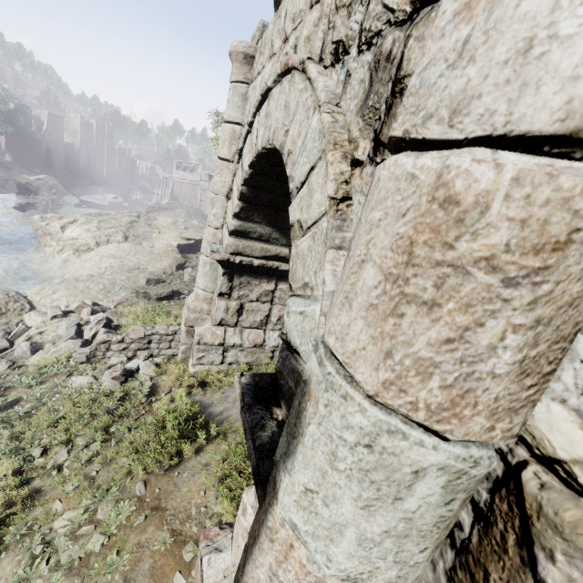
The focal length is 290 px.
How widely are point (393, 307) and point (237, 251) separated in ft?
15.8

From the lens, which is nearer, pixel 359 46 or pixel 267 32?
pixel 359 46

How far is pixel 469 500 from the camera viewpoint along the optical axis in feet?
2.58

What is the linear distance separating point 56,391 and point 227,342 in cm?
320

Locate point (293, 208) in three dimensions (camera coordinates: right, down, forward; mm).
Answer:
(17, -612, 2141)

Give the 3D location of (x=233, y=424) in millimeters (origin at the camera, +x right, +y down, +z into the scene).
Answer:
(-953, 2183, 4801)

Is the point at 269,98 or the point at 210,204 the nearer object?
the point at 269,98

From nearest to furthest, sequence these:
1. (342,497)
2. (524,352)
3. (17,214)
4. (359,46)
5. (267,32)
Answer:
(524,352)
(342,497)
(359,46)
(267,32)
(17,214)

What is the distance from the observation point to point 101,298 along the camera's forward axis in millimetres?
9562

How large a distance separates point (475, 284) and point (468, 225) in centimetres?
12

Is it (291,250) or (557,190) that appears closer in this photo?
(557,190)

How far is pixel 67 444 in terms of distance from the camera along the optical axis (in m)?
4.37

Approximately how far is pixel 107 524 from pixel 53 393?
124 inches

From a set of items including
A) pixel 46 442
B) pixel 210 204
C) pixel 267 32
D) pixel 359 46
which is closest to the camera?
pixel 359 46

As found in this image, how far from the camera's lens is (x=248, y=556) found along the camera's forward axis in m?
1.34

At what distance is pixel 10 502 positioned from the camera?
361 cm

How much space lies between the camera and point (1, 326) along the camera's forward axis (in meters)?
7.86

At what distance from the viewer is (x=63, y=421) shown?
15.0 ft

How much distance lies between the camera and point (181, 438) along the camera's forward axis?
451cm

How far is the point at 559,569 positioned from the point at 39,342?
9625 mm

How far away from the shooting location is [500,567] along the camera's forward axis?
27.6 inches

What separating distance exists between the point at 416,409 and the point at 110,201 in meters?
56.8

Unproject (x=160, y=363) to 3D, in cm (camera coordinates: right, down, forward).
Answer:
(-286, 158, 638)
